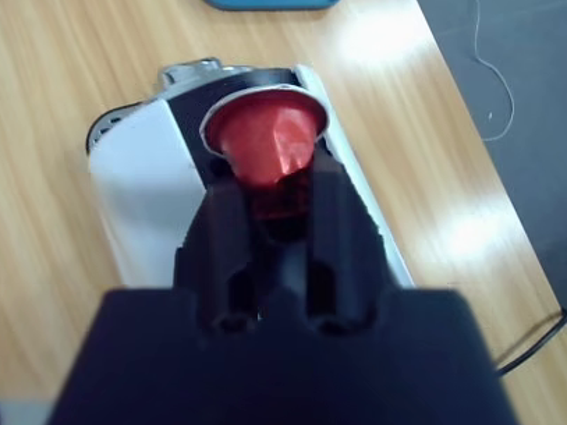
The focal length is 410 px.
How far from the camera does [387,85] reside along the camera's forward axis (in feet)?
1.498

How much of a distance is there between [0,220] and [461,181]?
1.456 feet

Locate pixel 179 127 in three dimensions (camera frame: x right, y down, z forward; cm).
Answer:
(-3.3, -2.6, 12.7)

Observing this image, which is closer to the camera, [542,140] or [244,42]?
[244,42]

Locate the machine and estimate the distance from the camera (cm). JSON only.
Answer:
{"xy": [159, 188], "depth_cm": 13.1}

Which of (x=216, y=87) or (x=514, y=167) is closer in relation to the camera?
(x=216, y=87)

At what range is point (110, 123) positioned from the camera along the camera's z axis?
1.006ft

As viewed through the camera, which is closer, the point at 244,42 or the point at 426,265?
the point at 244,42

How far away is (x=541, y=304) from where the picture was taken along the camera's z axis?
479mm

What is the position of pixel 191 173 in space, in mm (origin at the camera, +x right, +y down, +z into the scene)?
(-28, -12, 127)

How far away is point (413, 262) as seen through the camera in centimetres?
42.3

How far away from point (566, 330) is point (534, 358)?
6.4cm

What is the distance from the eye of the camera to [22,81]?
1.028 ft

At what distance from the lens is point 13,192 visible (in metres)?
0.298

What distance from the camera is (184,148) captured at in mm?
127

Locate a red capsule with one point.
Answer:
[262,137]

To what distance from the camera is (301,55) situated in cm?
41.9

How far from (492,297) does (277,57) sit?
0.341 meters

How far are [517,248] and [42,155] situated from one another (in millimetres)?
492
